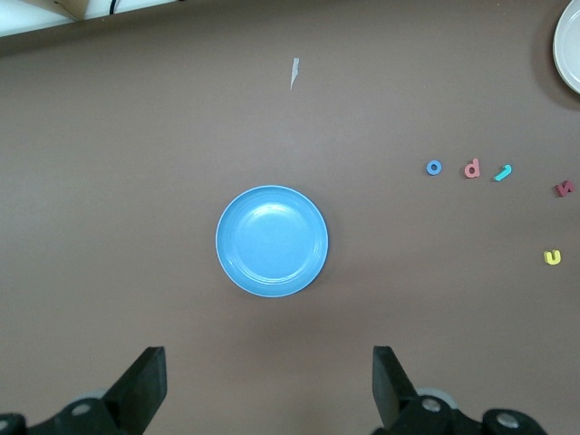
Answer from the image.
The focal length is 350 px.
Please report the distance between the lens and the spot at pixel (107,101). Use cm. 62.6
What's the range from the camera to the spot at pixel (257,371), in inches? 25.8
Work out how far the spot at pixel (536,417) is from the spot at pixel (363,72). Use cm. 70.0
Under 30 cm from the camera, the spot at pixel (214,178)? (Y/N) N
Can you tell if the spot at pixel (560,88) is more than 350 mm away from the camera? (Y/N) Y
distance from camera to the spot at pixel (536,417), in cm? 64.2
